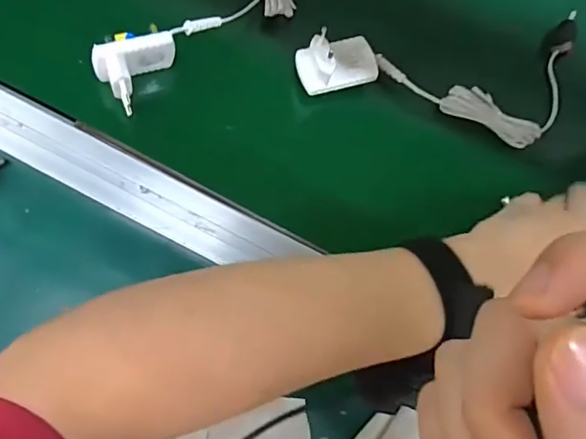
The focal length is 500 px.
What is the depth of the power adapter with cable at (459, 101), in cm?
39.6
